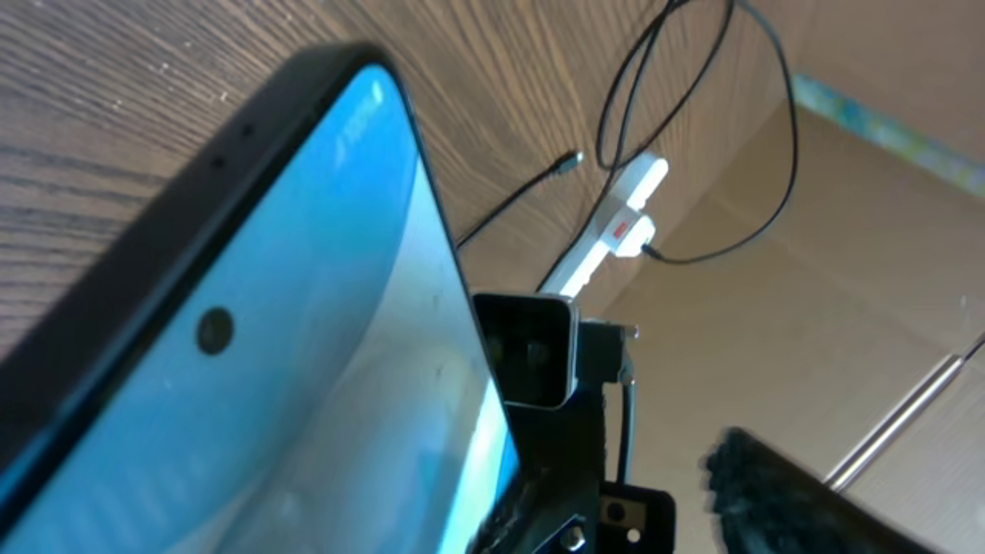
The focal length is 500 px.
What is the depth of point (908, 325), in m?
0.749
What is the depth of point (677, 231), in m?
0.909
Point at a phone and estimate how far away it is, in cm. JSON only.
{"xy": [333, 445], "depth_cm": 5.9}
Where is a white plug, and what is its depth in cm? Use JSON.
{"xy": [621, 230], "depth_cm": 52.0}
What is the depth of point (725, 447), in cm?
8.9
